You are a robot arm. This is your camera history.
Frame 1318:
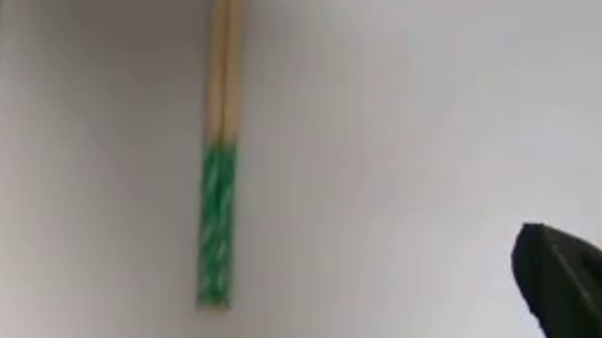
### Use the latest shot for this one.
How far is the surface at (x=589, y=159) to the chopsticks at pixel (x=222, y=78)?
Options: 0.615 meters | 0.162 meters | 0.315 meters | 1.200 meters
0.162 meters

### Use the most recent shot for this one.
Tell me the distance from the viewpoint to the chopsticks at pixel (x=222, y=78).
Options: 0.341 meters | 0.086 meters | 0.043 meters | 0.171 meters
0.341 meters

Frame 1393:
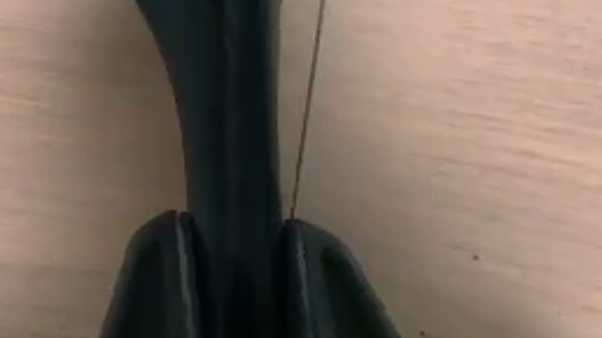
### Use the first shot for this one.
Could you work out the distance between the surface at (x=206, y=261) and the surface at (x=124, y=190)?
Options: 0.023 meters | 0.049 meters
0.049 meters

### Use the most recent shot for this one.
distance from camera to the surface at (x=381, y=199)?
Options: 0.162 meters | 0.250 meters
0.162 meters

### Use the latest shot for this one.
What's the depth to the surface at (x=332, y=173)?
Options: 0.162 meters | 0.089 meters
0.162 meters

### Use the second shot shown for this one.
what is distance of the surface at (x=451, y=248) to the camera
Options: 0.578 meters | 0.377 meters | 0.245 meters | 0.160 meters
0.160 meters

